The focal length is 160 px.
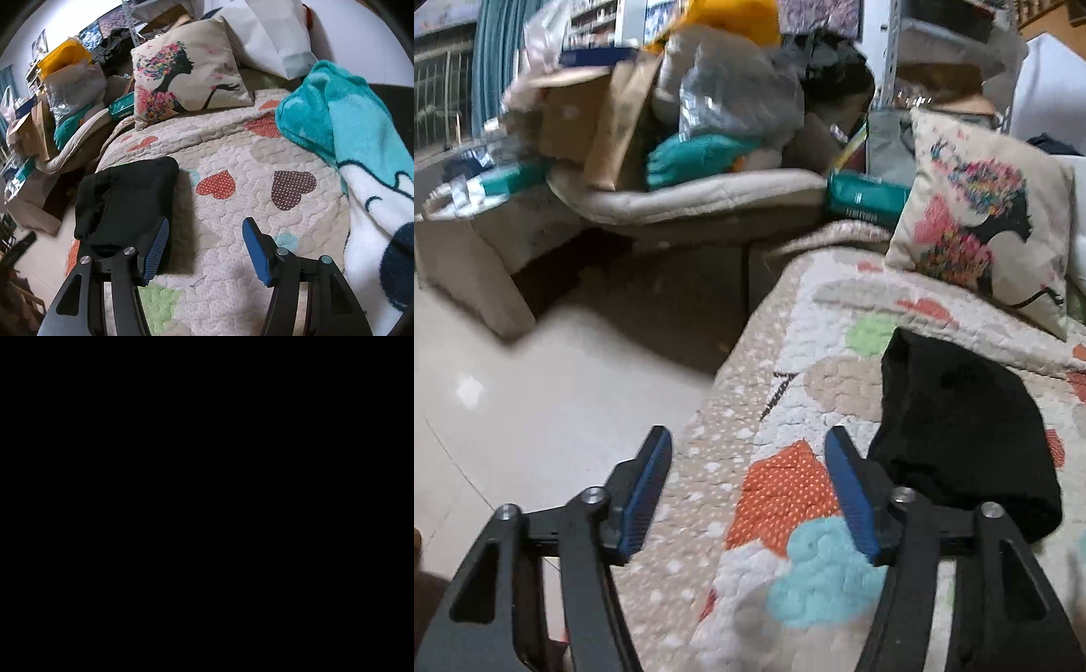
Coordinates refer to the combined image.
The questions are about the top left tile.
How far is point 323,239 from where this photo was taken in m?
0.15

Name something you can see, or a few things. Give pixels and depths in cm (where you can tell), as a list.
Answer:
- heart-patterned quilt (245, 154): 28.4 cm
- folded black fabric pants (124, 201): 21.2 cm
- teal blanket (349, 124)
- printed cushion (188, 72): 37.0 cm

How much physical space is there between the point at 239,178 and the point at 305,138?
0.14 metres

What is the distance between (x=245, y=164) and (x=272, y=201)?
89mm

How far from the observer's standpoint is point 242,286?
0.14 meters

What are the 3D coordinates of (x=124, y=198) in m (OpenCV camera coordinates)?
(-0.121, 0.031, 0.217)

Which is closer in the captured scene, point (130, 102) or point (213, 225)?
point (213, 225)

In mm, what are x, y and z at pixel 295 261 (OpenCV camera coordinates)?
(46, 42, 63)

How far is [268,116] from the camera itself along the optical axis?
323mm

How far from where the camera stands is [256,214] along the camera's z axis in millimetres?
206

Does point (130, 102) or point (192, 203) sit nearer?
point (192, 203)

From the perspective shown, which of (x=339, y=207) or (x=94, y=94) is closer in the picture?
(x=339, y=207)

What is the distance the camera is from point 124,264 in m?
0.06

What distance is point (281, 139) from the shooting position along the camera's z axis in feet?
0.92

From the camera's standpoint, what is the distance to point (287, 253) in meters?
0.07

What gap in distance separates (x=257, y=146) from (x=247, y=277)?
0.23m

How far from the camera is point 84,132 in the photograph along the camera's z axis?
477 mm

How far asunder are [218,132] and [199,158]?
7.4cm
